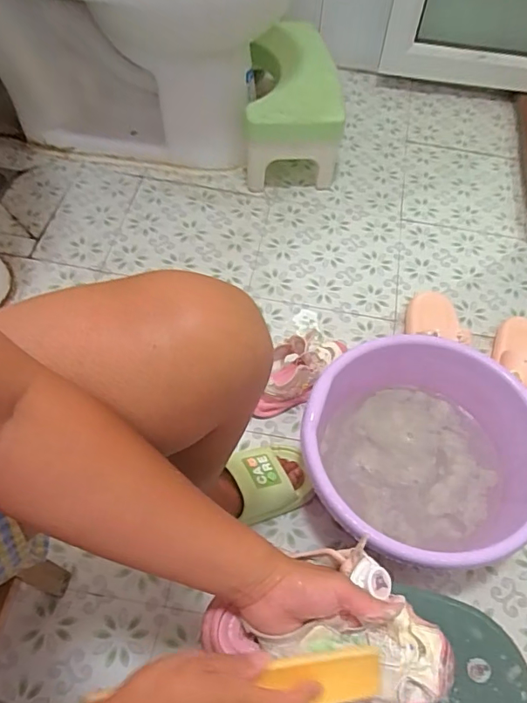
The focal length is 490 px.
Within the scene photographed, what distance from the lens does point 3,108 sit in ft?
4.316

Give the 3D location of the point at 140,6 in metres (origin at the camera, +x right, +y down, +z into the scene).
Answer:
(-0.211, -0.586, 0.968)

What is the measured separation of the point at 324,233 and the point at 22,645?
3.205ft

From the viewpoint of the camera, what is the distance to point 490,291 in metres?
1.065

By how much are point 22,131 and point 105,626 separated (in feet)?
3.991

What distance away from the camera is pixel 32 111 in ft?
4.314

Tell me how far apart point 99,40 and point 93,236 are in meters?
0.440

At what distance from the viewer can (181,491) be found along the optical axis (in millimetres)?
326

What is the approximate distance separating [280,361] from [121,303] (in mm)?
586

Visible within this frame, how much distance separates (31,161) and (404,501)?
122.8 centimetres

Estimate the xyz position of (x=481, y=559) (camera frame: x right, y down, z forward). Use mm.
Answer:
(269, 256, 564)

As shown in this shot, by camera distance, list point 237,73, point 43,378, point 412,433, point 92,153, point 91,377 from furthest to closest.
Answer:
1. point 92,153
2. point 237,73
3. point 412,433
4. point 91,377
5. point 43,378

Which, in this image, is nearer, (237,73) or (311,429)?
(311,429)

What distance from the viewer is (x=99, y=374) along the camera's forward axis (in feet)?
1.088

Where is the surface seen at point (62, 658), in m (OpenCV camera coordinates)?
(-0.275, 0.420, 0.625)

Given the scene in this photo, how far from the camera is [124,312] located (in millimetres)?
344

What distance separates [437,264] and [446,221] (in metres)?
0.149

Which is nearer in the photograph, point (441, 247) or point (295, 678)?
point (295, 678)

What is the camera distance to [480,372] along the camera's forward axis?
0.750 meters

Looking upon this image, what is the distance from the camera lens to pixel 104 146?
129.9 centimetres

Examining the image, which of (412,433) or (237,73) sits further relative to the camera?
(237,73)

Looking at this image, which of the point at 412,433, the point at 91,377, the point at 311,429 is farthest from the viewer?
the point at 412,433

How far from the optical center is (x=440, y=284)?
3.530ft
